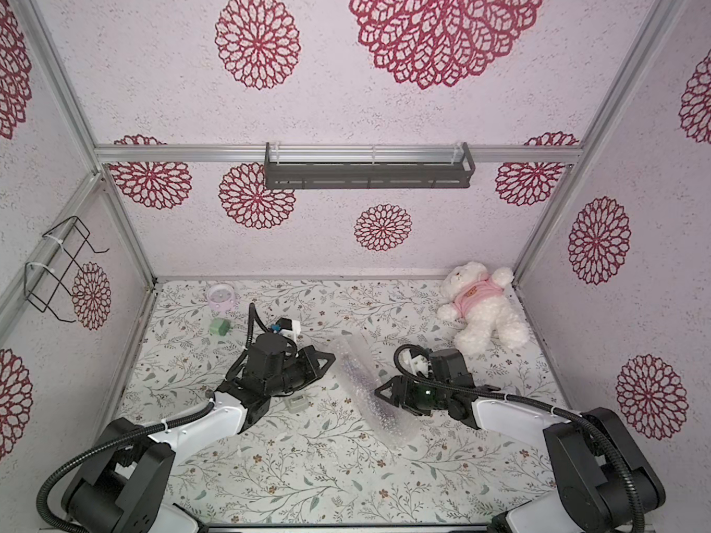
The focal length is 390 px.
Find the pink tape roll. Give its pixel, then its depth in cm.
(223, 300), 115.1 cm
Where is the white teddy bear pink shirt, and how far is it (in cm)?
(476, 298), 107.0 cm
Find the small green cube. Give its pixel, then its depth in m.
(217, 326), 1.094 m
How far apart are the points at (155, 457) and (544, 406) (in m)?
0.516
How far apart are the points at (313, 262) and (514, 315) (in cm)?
59.9
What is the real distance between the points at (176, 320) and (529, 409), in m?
0.924
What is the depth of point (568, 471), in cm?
47.1
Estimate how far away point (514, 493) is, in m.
0.832
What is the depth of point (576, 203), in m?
1.017
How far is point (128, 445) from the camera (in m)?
0.487
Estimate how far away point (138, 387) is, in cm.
99.8
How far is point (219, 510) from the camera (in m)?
0.807
